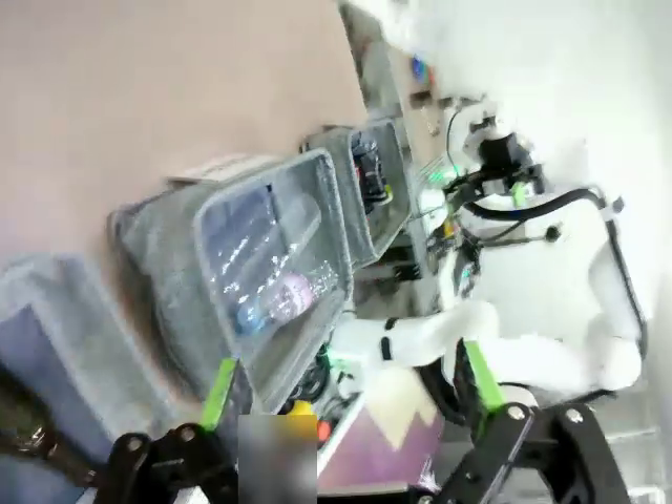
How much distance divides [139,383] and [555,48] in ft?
11.01

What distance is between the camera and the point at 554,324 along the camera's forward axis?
3265 millimetres

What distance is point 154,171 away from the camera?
1.169 feet

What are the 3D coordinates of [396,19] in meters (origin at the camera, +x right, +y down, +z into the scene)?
(0.292, -1.180, 1.610)

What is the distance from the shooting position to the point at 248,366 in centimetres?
42.6

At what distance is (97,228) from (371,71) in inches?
58.71

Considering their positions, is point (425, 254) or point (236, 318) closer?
point (236, 318)

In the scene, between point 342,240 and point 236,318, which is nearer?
point 236,318

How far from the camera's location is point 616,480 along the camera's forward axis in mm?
59

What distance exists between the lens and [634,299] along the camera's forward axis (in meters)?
0.49

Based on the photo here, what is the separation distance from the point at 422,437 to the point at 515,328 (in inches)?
109.91

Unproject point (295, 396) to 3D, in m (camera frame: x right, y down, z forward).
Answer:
(-0.087, 0.287, 0.747)

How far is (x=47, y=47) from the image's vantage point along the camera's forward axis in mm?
233

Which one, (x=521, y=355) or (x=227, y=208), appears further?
(x=521, y=355)

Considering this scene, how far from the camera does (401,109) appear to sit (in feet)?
5.01

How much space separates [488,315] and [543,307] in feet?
9.83

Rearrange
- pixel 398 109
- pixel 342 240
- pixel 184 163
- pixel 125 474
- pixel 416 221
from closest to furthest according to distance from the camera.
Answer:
pixel 125 474, pixel 184 163, pixel 342 240, pixel 398 109, pixel 416 221

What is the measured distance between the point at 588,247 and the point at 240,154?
3370 mm

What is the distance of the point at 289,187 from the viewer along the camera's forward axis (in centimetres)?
52.3

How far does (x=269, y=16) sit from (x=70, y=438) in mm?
656

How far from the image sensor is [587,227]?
2.81 metres

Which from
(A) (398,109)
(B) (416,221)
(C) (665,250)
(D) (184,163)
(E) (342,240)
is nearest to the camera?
(D) (184,163)

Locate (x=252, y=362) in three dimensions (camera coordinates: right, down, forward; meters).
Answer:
(-0.101, 0.125, 0.434)
